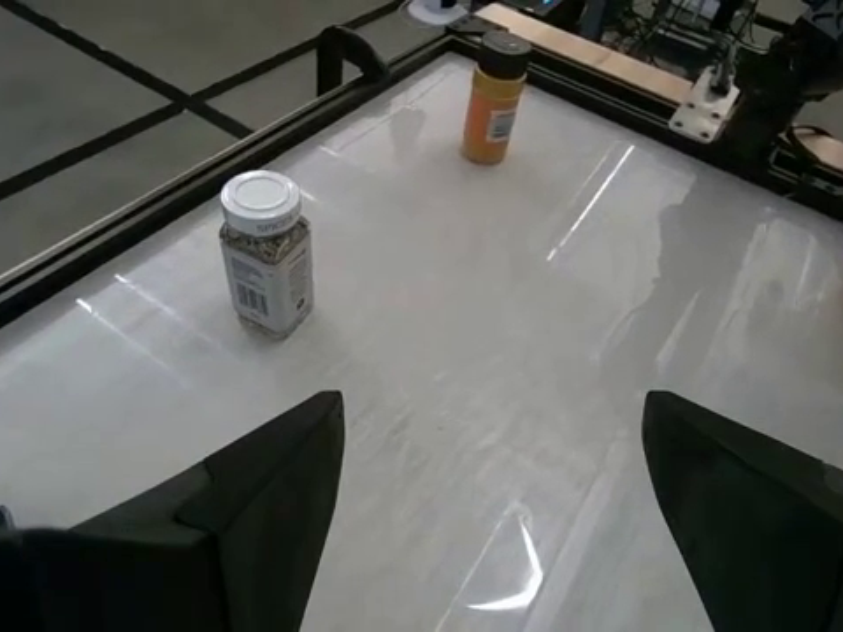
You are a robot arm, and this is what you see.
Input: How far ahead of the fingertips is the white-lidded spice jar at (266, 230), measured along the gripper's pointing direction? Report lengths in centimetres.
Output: The along-axis distance from the fingertips to the white-lidded spice jar at (266, 230) works out to 22.4 cm.
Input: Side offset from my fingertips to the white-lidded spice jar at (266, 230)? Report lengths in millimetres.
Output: I need to move sideways to line up with the white-lidded spice jar at (266, 230), and the move is 114 mm left.
